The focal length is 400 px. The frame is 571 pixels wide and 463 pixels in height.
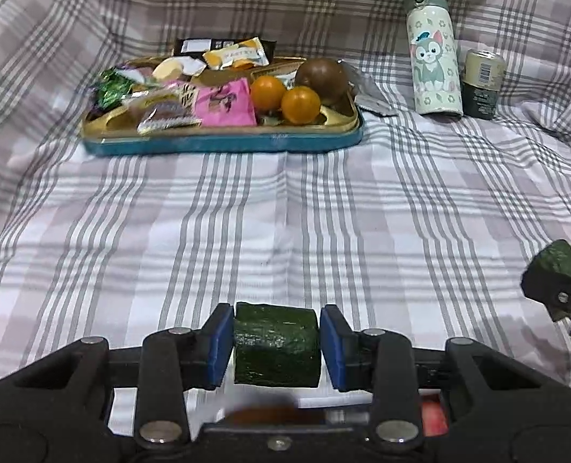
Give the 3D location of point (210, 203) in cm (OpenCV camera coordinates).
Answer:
(-6.5, -2.4, 34.1)

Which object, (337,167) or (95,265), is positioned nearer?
(95,265)

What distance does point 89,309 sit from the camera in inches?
9.96

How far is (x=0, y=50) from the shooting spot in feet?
1.014

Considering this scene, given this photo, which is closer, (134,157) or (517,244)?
(517,244)

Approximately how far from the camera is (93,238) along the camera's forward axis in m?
0.299

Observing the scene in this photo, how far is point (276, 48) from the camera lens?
1.744 ft

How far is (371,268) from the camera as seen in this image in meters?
0.297

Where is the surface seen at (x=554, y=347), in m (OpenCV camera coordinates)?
(0.203, 0.089, 0.245)

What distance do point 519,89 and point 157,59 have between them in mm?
522

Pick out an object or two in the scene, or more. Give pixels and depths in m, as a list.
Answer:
- blue-rimmed tray (223, 143): 0.384 m
- white cartoon-cat bottle (434, 58): 0.453 m
- dark green can (484, 84): 0.464 m
- brown round fruit (323, 79): 0.408 m
- plaid sheet (277, 219): 0.324 m

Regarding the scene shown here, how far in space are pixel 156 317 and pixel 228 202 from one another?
12.8cm

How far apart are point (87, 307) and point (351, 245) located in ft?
0.667

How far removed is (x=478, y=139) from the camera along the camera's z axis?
439 mm

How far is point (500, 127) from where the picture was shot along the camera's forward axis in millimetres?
452

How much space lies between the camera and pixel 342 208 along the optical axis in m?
0.342

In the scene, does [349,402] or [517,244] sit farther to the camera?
[517,244]

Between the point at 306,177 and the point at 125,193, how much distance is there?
166 mm
